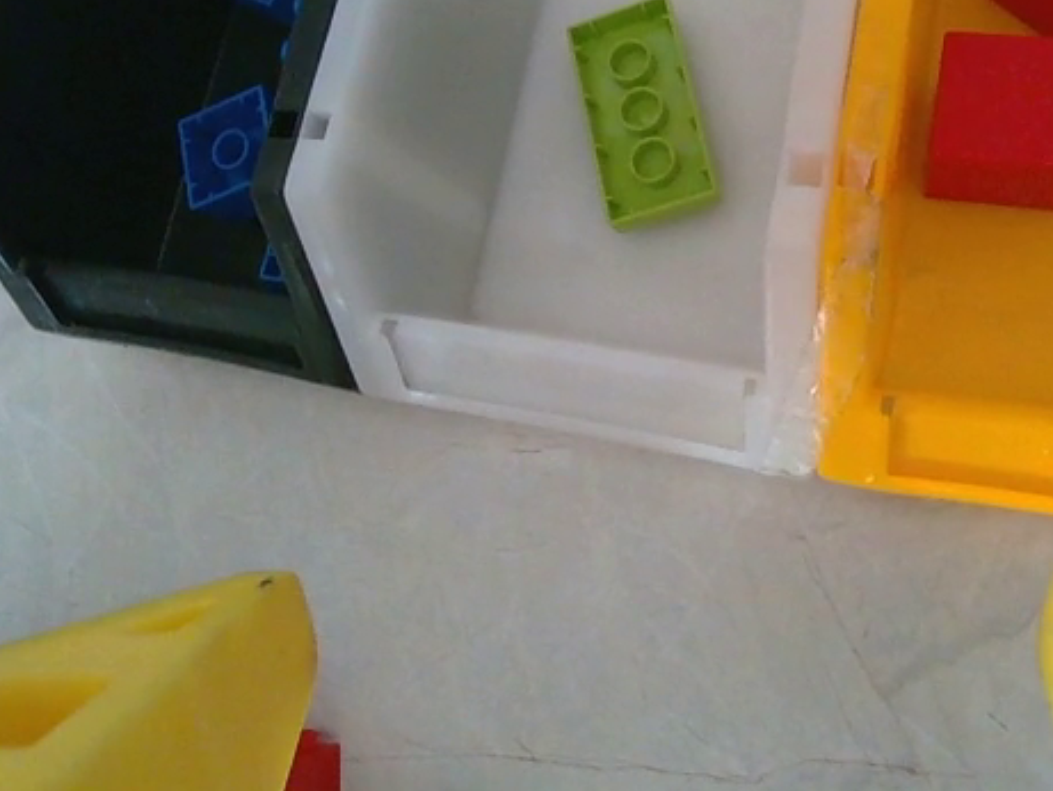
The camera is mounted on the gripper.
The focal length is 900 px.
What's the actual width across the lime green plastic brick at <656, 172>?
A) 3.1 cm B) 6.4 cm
A)
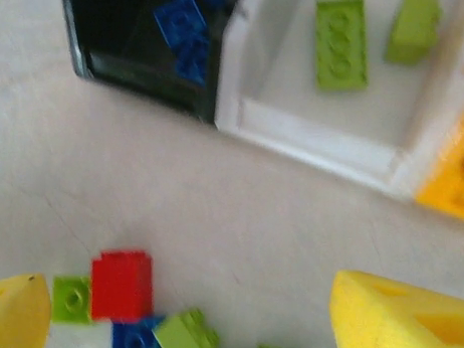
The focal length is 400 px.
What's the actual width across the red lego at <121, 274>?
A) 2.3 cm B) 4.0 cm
B)
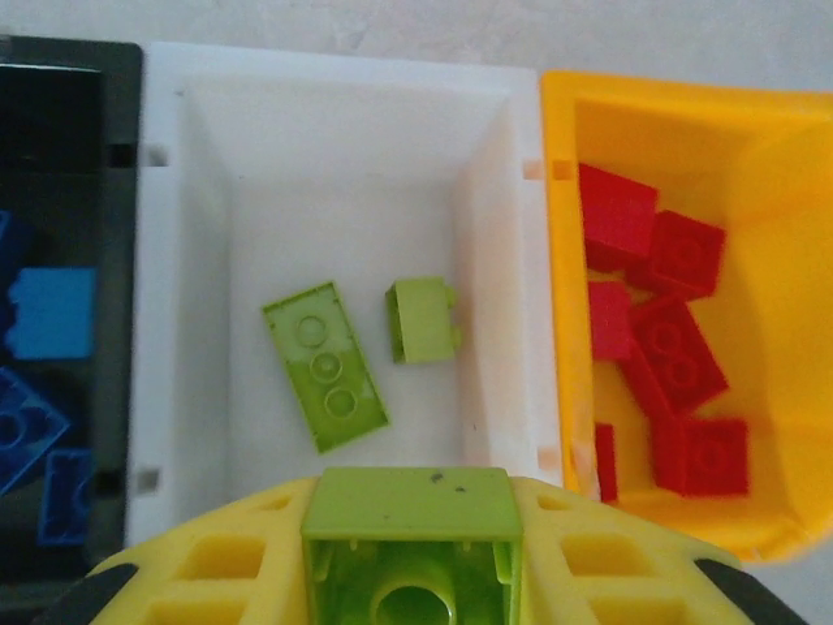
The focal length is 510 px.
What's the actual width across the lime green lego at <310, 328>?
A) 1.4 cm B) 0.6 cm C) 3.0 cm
C)
